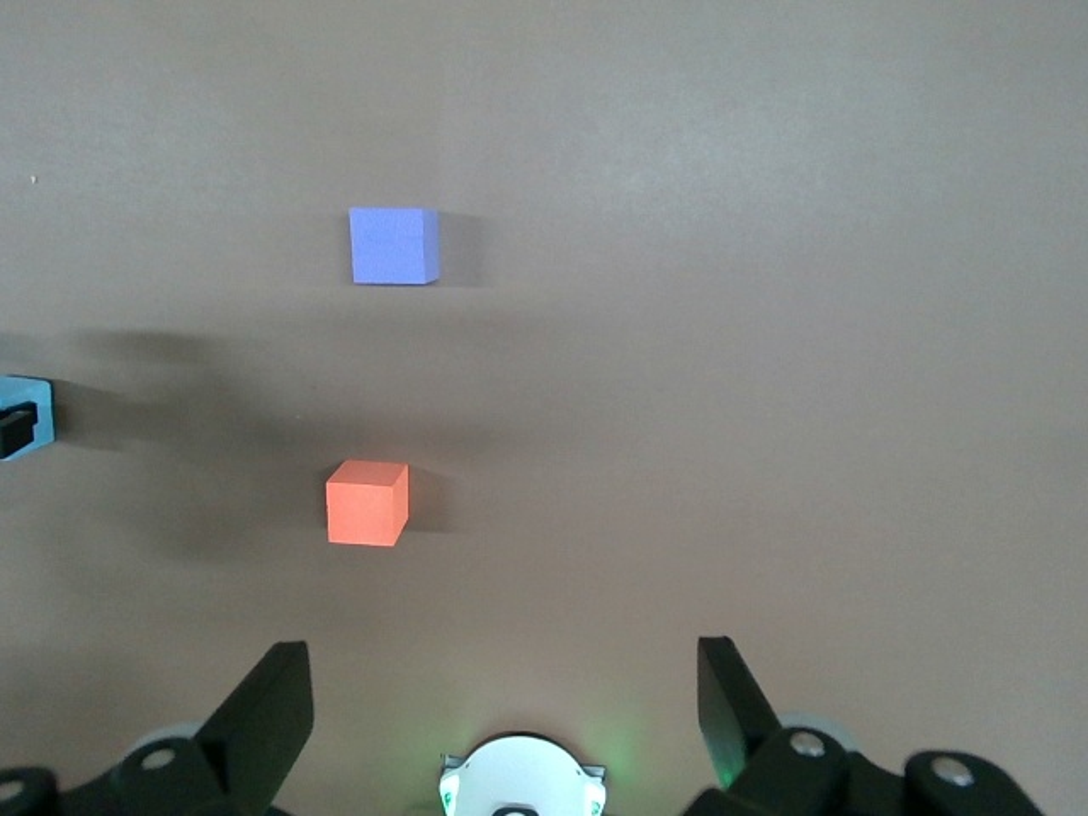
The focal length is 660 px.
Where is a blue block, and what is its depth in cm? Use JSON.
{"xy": [395, 242], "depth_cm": 53.0}
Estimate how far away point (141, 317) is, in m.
0.616
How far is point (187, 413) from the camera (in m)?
0.640
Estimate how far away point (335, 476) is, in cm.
60.8
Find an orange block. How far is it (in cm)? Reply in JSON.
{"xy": [364, 492], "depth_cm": 59.5}
